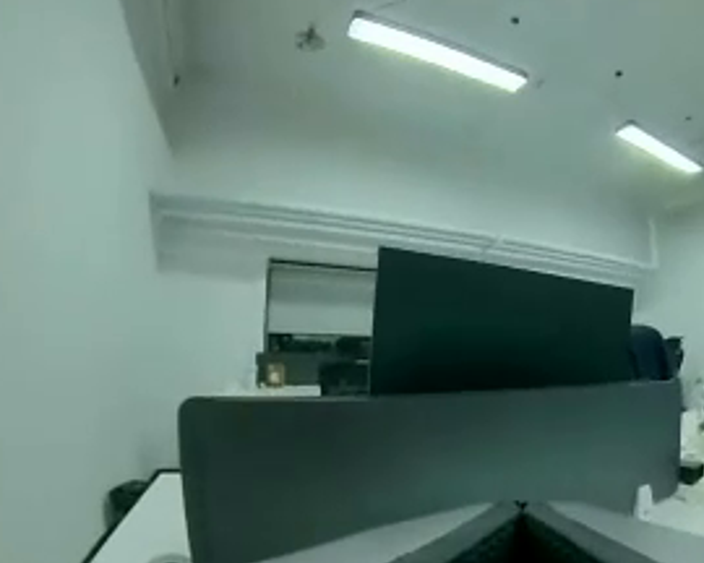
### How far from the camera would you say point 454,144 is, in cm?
368.2cm

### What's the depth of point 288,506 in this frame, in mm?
436mm

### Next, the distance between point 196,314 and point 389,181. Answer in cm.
193.6cm

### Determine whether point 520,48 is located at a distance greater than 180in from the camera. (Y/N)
N

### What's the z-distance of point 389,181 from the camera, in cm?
352.3cm

